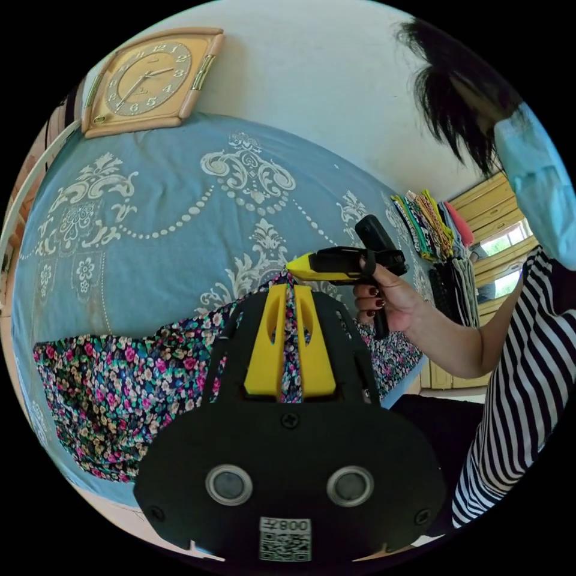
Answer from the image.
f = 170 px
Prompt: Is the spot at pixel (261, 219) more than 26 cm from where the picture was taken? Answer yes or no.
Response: Yes

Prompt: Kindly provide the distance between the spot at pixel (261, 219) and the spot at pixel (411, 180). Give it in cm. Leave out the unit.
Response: 133.4

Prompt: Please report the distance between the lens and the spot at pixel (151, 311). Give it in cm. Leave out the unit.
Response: 22.5

